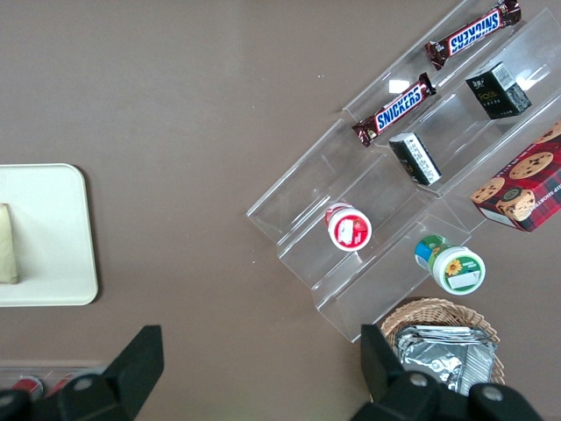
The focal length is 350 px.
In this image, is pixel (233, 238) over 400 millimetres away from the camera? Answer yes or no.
Yes
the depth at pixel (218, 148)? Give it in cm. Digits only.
59.5
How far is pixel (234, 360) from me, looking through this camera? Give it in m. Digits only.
0.659
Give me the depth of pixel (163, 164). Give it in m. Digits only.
0.601
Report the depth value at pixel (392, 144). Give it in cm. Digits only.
45.7
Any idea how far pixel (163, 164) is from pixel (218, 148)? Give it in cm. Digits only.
10.0
